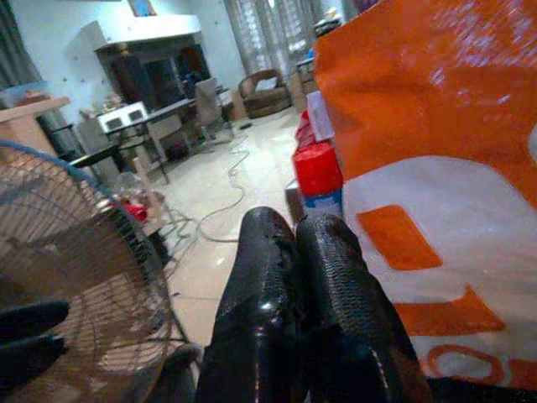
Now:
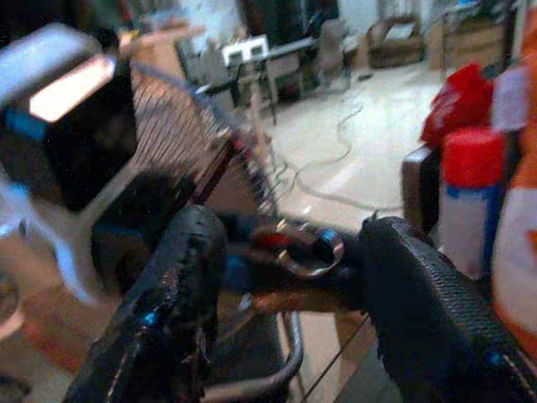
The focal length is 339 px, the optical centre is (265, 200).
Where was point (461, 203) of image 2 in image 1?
[319, 210]
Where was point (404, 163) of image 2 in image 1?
[287, 192]
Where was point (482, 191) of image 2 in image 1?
[331, 196]
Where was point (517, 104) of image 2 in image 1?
[325, 118]
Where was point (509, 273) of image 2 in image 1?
hidden
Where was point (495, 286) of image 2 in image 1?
hidden
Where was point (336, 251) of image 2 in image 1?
moved
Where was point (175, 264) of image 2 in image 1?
on the gripper
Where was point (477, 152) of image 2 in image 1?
[317, 164]
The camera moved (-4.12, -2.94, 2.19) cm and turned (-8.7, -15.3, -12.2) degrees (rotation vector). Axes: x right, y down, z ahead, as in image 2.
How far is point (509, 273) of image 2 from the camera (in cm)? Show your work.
In image 1: hidden, so can't triangulate
Depth: about 28.6 cm
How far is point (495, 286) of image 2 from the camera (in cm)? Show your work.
In image 1: hidden, so can't triangulate
Depth: about 31.7 cm
